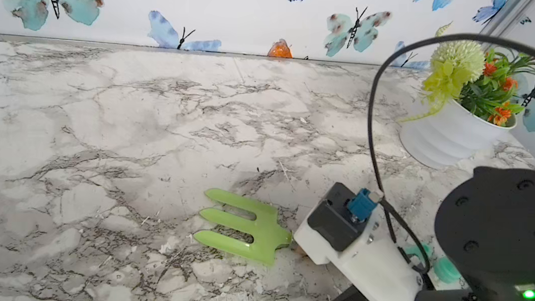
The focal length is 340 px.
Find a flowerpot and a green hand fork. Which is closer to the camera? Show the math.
Flowerpot: at (441, 138), depth ≈ 50.3 cm
Green hand fork: at (273, 237), depth ≈ 37.4 cm
Depths: 37.4 < 50.3
Closer: green hand fork
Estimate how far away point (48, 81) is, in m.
0.43
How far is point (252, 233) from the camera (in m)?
0.37
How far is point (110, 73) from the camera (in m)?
0.48
